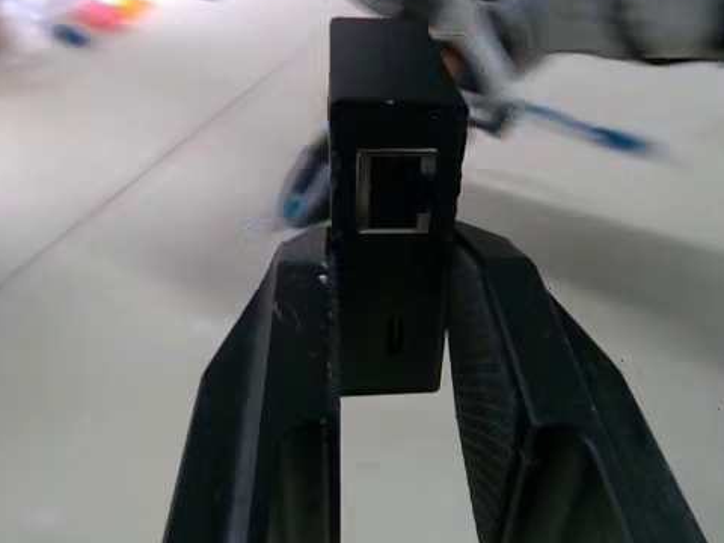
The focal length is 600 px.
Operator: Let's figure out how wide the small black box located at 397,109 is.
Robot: Best guess: 0.7 inches.
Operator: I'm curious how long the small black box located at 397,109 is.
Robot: Around 2.8 inches long.
